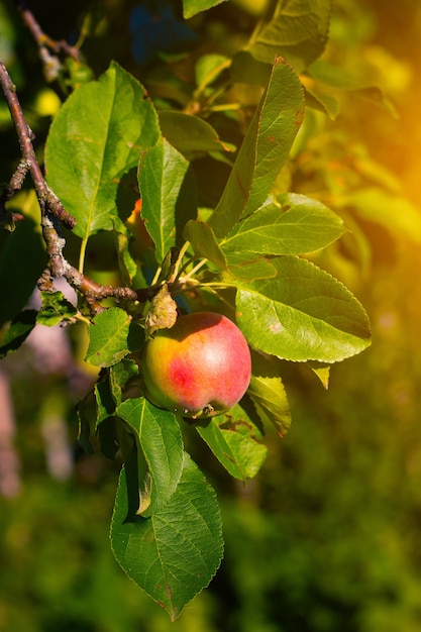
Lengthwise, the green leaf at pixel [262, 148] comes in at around 0.088 meters.
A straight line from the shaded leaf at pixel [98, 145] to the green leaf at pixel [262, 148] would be 0.138 meters long.
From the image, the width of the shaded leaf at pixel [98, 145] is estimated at 0.055 meters.
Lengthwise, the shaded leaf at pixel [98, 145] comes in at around 0.099 meters.
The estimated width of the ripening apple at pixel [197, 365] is 0.059 meters.
